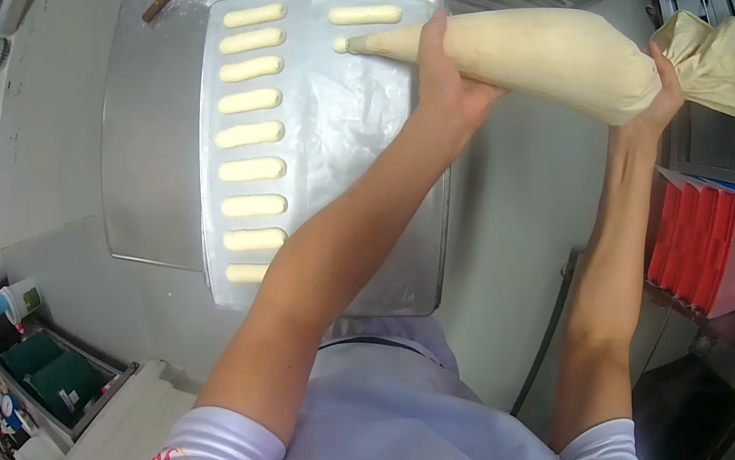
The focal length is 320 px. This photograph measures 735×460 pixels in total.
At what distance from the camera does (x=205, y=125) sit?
14.35 inches

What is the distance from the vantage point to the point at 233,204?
1.280 ft

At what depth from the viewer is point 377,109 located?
0.37 meters

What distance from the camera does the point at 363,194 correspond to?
269 millimetres

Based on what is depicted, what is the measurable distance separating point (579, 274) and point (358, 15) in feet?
1.37

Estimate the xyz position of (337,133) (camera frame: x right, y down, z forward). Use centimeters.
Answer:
(-3.8, -12.0, 37.8)

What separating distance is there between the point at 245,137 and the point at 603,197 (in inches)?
17.21

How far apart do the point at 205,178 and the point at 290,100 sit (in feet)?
0.51

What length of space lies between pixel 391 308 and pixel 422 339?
0.511ft

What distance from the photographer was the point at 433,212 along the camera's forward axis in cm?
39.5

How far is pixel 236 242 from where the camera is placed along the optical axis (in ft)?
1.33

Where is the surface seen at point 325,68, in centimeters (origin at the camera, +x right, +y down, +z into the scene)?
(-5.2, -20.2, 35.6)

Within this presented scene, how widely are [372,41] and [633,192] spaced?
1.143 ft

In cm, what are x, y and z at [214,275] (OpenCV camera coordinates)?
(-22.3, 6.8, 41.9)

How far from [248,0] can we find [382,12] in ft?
0.62

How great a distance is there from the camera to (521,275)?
122.5 centimetres

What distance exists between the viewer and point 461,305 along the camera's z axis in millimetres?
1412

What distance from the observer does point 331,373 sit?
1.097 feet
